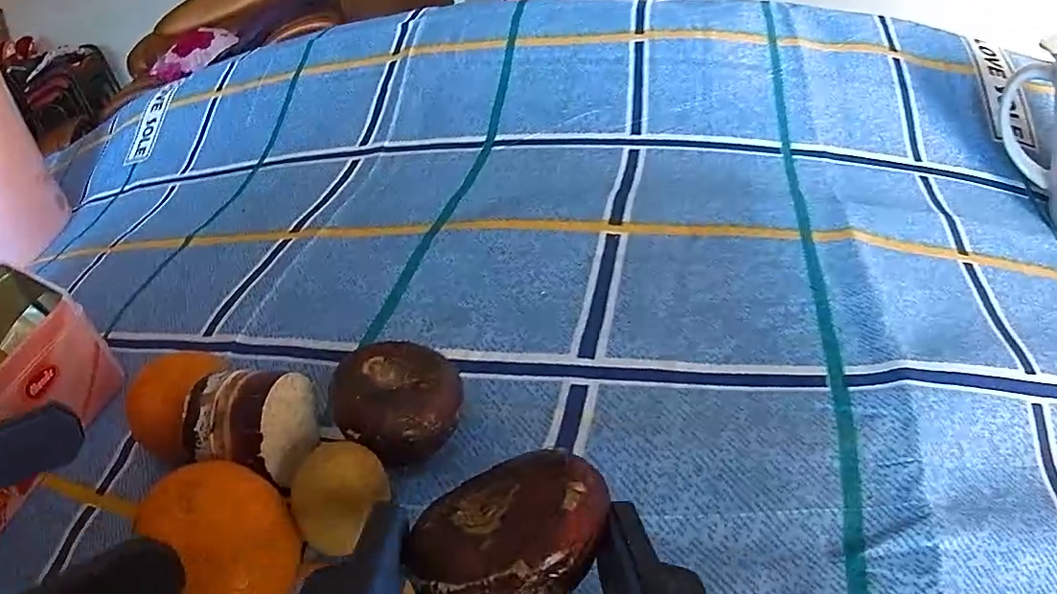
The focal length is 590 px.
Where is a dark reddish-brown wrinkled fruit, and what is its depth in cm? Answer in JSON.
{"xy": [510, 542], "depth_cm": 10.1}
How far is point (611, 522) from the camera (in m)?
0.105
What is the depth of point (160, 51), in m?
2.802
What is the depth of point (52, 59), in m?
2.598
